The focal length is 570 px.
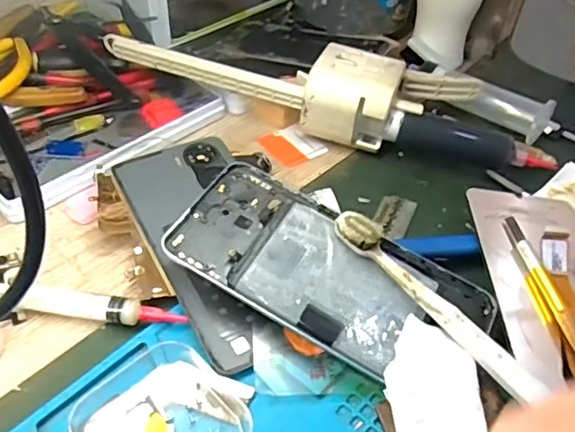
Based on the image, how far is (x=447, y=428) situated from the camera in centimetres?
25.1

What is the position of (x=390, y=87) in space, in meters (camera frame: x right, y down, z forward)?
(0.070, -0.088, 0.389)

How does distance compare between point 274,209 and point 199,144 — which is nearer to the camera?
point 274,209

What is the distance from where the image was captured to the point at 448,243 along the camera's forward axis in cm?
34.1

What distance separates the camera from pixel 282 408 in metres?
0.267

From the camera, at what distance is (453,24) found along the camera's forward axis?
0.479 metres

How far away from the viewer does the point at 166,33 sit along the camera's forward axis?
1.577ft

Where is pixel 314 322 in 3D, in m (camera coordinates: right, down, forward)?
(0.013, 0.053, 0.284)

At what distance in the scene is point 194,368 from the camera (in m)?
0.274

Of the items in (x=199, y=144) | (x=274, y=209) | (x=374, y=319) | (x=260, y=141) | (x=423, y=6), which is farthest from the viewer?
(x=423, y=6)

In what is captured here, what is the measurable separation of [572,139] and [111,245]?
346mm

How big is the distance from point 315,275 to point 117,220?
0.409 ft

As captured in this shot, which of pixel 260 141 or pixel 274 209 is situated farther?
pixel 260 141

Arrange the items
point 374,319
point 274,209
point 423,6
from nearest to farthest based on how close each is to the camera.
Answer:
point 374,319 < point 274,209 < point 423,6

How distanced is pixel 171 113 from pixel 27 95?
3.96 inches

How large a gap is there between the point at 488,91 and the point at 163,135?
257mm

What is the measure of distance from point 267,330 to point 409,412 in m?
0.080

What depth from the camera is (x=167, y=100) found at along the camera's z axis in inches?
17.56

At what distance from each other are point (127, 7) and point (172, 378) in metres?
0.330

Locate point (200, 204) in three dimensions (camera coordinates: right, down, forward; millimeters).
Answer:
(-48, -6, 318)

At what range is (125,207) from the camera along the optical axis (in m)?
0.344

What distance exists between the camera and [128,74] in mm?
446

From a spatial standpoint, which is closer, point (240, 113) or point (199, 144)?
point (199, 144)
